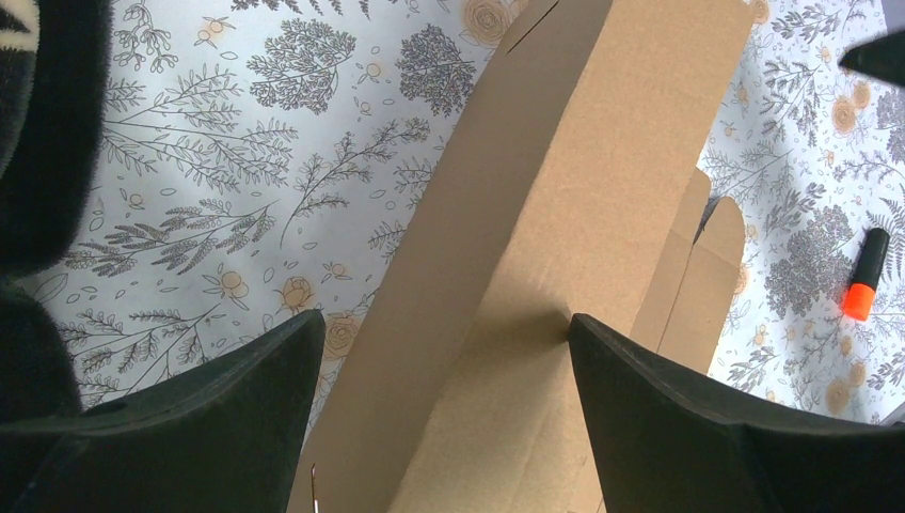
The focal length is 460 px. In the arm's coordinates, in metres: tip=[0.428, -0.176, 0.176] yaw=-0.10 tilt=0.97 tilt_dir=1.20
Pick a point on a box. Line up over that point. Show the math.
Box: at (554, 216)
Going straight down, the gripper lands at: (447, 319)
Error right in the picture ≈ 0.030 m
Error up in the picture ≈ 0.033 m
Picture right, in the arm's axes = (cos(yaw), sin(yaw)) = (cos(-0.10), sin(-0.10)) = (0.995, -0.100)
Picture up, in the arm's axes = (-sin(yaw), cos(yaw)) = (0.100, 0.995)
Move = error right * picture right + error up * picture up = 0.030 * (0.995, -0.100) + 0.033 * (0.100, 0.995) = (0.033, 0.030) m
New position = tip + move = (0.428, -0.176) + (0.033, 0.030) = (0.461, -0.146) m
Length of the move = sqrt(0.033^2 + 0.030^2) = 0.045 m
Already lined up (within 0.02 m)? 0.045 >= 0.02, so no
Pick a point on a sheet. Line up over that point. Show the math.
Sheet: at (287, 100)
Going straight down, the gripper lands at: (447, 319)
Error right in the picture ≈ -0.047 m
Error up in the picture ≈ 0.125 m
Picture right, in the arm's axes = (cos(yaw), sin(yaw)) = (cos(-0.10), sin(-0.10)) = (0.995, -0.100)
Picture up, in the arm's axes = (-sin(yaw), cos(yaw)) = (0.100, 0.995)
Move = error right * picture right + error up * picture up = -0.047 * (0.995, -0.100) + 0.125 * (0.100, 0.995) = (-0.034, 0.129) m
New position = tip + move = (0.428, -0.176) + (-0.034, 0.129) = (0.394, -0.047) m
Length of the move = sqrt((-0.034)^2 + 0.129^2) = 0.133 m
Already lined up (within 0.02 m)? 0.133 >= 0.02, so no
